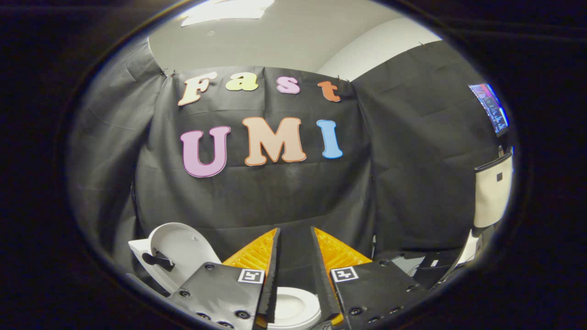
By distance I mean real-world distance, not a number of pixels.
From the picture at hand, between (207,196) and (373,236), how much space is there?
42.61 inches

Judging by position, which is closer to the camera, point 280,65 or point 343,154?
point 343,154

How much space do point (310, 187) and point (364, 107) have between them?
86.8cm

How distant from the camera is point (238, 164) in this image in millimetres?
683

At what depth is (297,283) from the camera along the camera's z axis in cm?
64.3

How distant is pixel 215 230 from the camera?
0.610m

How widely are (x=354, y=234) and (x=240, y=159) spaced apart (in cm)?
83.4

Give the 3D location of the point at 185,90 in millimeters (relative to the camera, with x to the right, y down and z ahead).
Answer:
(-701, -587, 607)

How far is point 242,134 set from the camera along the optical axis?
0.698 meters

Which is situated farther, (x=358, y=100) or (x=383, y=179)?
(x=358, y=100)

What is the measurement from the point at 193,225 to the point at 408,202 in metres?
1.232

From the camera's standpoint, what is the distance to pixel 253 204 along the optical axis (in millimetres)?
688

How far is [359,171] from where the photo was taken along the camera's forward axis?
0.919 m

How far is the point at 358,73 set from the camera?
121.1 cm

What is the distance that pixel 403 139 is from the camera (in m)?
0.774

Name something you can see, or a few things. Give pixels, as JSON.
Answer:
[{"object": "cream panel", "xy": [493, 192]}, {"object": "white toilet lid", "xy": [181, 250]}, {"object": "lit screen", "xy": [493, 107]}]

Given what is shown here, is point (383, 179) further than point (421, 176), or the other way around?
point (383, 179)

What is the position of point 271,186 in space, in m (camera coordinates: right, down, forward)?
(-0.126, 0.086, 0.723)
